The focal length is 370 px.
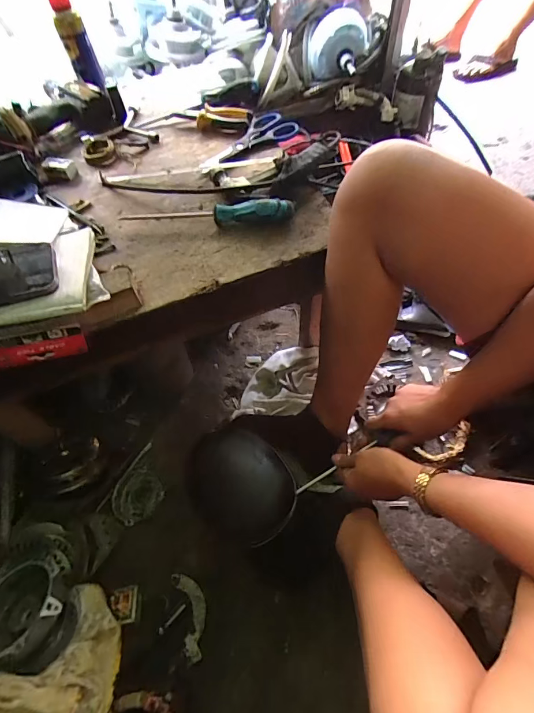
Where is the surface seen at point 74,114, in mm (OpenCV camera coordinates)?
(-348, -437, 678)

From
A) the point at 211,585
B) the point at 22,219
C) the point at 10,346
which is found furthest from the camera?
the point at 211,585

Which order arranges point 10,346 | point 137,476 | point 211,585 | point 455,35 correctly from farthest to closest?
point 455,35
point 137,476
point 211,585
point 10,346

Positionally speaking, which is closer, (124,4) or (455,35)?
(124,4)

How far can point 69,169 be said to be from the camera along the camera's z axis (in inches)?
23.87

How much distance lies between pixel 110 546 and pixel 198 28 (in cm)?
112.0

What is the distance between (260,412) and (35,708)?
0.48 m

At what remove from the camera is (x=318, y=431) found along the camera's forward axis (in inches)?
25.23

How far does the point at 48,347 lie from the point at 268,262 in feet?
0.94

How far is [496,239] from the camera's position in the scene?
1.392 feet

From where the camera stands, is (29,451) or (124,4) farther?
(124,4)

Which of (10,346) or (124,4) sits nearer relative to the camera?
(10,346)

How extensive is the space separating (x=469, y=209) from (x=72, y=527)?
694 millimetres

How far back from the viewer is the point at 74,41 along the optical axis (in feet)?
2.14

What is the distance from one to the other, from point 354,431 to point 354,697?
370 millimetres

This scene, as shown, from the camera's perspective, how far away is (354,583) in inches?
16.18

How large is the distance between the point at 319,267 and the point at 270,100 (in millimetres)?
699

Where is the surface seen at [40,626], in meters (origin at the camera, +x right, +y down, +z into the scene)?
(-0.259, 0.309, 0.419)

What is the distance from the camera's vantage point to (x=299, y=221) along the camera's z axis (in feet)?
1.73

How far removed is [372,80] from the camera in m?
0.98

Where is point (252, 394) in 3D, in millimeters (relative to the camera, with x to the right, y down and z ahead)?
(-29, 78, 746)

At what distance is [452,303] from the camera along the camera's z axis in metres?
0.44

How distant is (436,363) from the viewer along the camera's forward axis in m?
0.77
